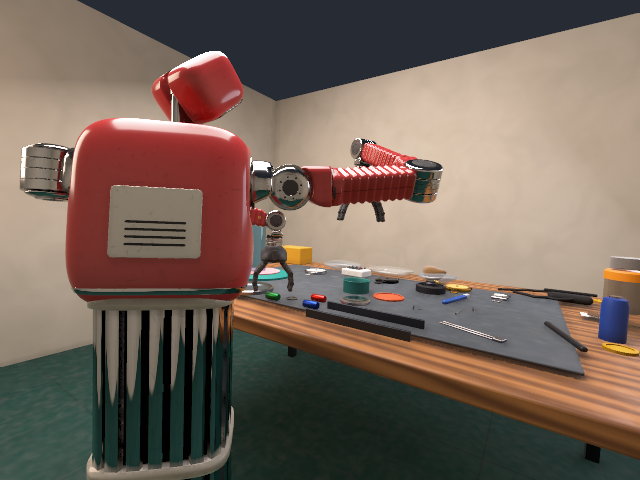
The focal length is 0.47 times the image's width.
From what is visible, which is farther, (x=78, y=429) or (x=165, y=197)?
(x=78, y=429)

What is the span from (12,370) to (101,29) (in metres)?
2.539

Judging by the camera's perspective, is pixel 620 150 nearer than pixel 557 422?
No

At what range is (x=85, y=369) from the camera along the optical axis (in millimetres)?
2109

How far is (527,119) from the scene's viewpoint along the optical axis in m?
2.589

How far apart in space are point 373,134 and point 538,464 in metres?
2.910

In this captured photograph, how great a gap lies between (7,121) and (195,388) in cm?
254.3

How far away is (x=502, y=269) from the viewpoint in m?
2.715

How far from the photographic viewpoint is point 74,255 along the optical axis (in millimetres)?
535

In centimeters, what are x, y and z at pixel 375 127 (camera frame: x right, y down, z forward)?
(58.8, -119.2, 333.7)

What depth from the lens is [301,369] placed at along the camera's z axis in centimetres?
222.9

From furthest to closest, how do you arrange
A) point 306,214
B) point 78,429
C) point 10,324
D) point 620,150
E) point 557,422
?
1. point 306,214
2. point 620,150
3. point 10,324
4. point 78,429
5. point 557,422

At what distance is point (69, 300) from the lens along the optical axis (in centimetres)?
238.6

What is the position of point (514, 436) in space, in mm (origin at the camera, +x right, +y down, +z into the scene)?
(984, 995, 1594)

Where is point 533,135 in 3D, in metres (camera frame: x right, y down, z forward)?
(1.742, -0.853, 2.569)

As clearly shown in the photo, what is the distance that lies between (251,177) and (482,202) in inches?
104.25

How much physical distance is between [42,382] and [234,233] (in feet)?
7.297

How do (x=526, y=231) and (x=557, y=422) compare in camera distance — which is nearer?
(x=557, y=422)

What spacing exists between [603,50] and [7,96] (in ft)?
13.616

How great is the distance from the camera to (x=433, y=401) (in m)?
1.885

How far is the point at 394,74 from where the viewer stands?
320.8 cm

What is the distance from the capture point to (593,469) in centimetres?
139.2

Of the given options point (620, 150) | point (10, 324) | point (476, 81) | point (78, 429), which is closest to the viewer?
point (78, 429)
